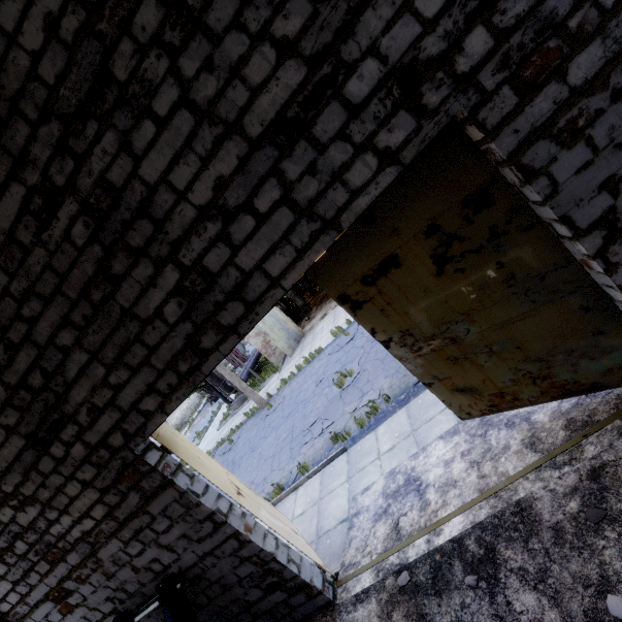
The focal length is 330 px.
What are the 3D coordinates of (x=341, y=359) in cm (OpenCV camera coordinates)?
(133, 211, 1423)

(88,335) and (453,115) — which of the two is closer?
(453,115)

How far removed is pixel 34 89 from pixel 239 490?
6466 mm

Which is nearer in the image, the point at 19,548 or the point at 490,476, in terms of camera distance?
the point at 490,476

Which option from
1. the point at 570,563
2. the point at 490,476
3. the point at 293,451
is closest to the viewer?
the point at 570,563

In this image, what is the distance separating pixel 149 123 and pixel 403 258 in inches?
126

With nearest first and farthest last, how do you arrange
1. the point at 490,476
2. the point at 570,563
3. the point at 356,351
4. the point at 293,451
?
the point at 570,563 → the point at 490,476 → the point at 293,451 → the point at 356,351

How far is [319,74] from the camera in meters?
2.94

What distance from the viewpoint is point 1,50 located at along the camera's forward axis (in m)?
3.11

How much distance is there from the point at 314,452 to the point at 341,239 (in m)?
7.71

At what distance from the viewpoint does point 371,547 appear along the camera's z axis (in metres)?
5.42

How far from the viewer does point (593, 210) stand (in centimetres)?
308

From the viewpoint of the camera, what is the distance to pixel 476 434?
18.7 ft

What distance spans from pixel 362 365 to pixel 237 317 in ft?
29.3

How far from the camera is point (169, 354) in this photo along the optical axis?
13.0ft

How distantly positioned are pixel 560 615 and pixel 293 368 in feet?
55.7

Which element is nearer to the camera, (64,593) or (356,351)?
(64,593)

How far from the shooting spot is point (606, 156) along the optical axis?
2936mm

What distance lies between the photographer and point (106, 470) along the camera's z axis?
4.64m

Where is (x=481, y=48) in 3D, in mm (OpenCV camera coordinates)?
(1414, -2175, 2782)

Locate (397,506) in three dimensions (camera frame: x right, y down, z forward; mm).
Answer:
(1517, 3441, 5756)

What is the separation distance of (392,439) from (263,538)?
3.75 m

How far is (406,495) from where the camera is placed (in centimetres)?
581
